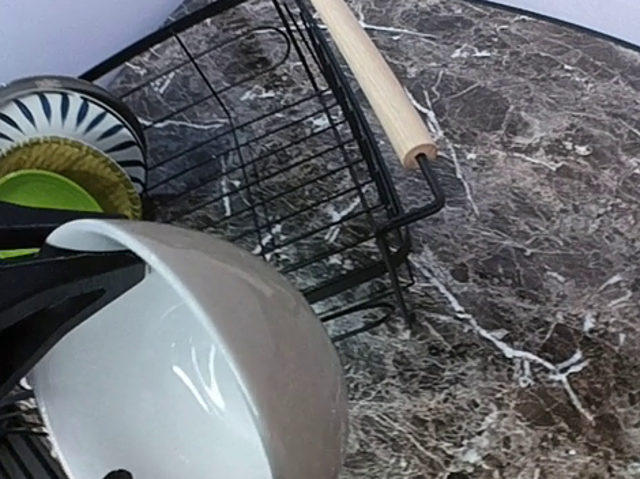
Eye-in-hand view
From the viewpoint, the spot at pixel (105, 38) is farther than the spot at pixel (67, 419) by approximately 532 millimetres.
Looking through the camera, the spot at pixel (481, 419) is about 316 millimetres away.
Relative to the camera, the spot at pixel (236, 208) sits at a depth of 467 millimetres.
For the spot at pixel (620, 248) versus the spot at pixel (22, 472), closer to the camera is the spot at pixel (620, 248).
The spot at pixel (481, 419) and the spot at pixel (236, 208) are 304 millimetres apart.
